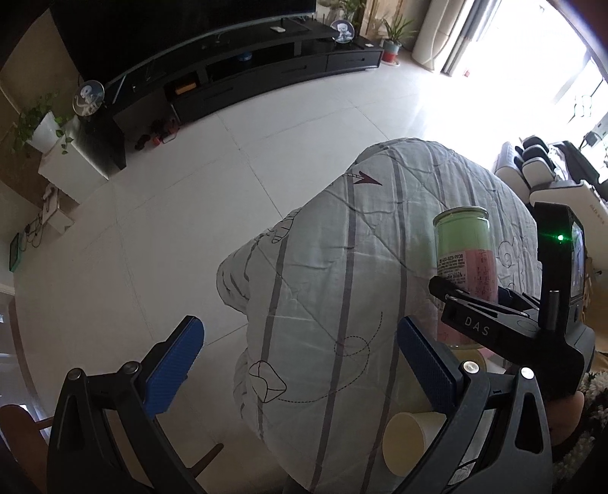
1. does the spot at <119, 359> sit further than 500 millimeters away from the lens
yep
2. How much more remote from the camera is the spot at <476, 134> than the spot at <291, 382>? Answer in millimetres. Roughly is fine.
1089 millimeters
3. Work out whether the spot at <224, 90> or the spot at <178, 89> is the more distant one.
the spot at <224, 90>
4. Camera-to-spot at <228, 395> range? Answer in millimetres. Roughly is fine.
782 millimeters
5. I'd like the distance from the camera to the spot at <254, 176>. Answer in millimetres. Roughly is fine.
1053 millimeters
